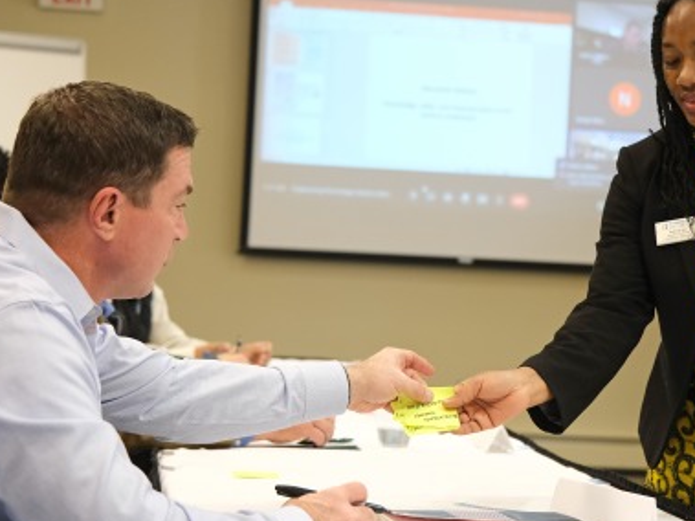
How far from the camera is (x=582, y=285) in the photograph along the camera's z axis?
6584mm

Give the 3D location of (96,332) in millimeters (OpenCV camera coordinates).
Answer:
(-383, 111, 2058)

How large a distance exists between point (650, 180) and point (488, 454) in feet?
2.91

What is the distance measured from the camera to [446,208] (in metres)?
6.39

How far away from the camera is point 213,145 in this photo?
6.38 m

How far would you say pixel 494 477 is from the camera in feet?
8.53

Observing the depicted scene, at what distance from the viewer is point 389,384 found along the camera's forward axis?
7.23ft

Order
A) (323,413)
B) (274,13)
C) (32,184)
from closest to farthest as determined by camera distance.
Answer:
(32,184), (323,413), (274,13)

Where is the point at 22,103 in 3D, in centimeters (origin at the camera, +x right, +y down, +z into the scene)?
(-143, -69, 596)

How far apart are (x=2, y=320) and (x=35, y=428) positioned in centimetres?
13

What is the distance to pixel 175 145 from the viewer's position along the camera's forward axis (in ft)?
5.82

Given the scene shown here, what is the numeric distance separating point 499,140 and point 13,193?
4.83 meters

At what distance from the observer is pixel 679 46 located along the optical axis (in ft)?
7.59

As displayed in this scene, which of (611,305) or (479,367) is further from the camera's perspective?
(479,367)

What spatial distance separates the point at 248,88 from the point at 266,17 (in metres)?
0.35

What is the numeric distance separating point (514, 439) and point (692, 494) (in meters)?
1.05

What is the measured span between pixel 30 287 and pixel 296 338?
4.89 metres

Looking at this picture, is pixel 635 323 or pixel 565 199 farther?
pixel 565 199

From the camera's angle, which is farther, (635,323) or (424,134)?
(424,134)

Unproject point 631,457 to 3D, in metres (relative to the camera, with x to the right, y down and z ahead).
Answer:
(1.39, 0.97, 6.50)

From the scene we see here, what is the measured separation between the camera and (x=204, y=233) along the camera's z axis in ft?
21.0

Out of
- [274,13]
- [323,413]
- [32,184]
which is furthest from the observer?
[274,13]

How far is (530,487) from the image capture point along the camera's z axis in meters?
2.47
